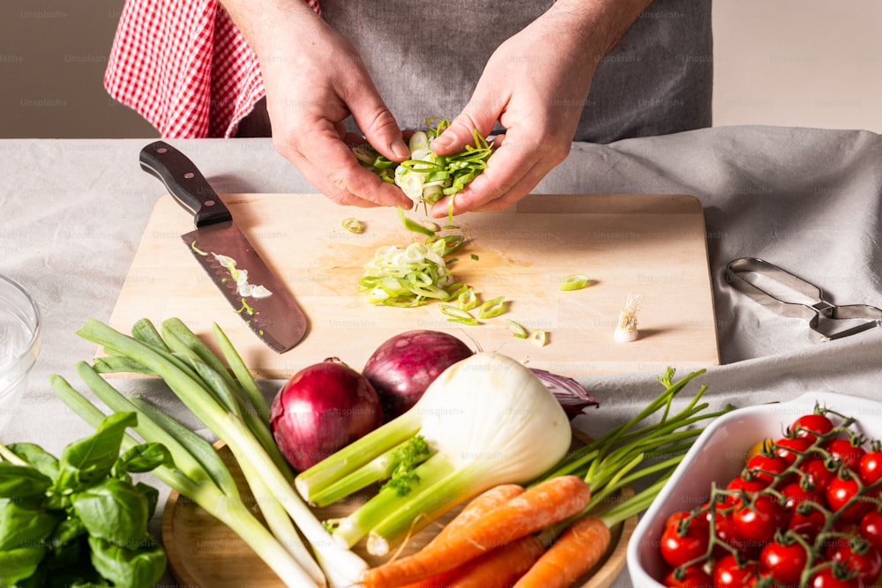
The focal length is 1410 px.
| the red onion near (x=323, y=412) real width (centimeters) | 7.6 |
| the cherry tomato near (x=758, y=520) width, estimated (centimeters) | 2.5 |
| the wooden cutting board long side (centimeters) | 50.5 |
